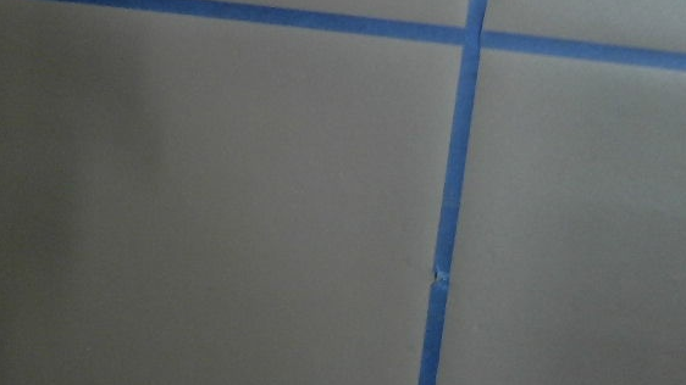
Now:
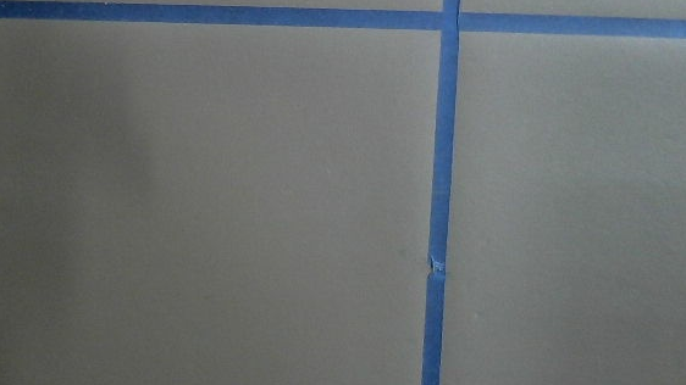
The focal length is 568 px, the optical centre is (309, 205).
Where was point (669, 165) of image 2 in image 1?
[675, 195]
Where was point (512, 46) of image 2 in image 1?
[531, 67]
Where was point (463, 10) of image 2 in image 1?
[485, 28]
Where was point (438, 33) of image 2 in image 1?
[460, 48]
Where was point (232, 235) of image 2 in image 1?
[241, 232]
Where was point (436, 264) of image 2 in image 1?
[440, 275]
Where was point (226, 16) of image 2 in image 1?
[252, 15]
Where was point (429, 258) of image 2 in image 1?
[433, 268]
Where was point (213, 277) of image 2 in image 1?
[219, 271]
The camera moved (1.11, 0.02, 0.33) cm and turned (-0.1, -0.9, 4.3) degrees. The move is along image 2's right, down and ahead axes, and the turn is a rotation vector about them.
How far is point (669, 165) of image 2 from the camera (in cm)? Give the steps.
Match in image 1: (675, 195)
Lens distortion: small
Corrected for the turn = (675, 195) rotated by (0.1, 0.9, -4.3) degrees = (686, 166)
Shift in x = 686 − 669 = 17 px
Pixels from centre = 686 − 309 = 377 px
Depth = (focal length × move right − pixels from centre × move ahead) ÷ shift = (568 × 1.11 − 377 × 0.33) ÷ 17 = (630.48 − 124.41) ÷ 17 = 506.07 ÷ 17 = 29.8 cm
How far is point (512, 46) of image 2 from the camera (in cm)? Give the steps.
Match in image 1: (531, 67)
Lens distortion: small
Corrected for the turn = (531, 67) rotated by (0.1, 0.9, -4.3) degrees = (530, 48)
Shift in x = 530 − 512 = 18 px
Pixels from centre = 530 − 309 = 221 px
Depth = (focal length × move right − pixels from centre × move ahead) ÷ shift = (568 × 1.11 − 221 × 0.33) ÷ 18 = (630.48 − 72.93) ÷ 18 = 557.55 ÷ 18 = 31.0 cm
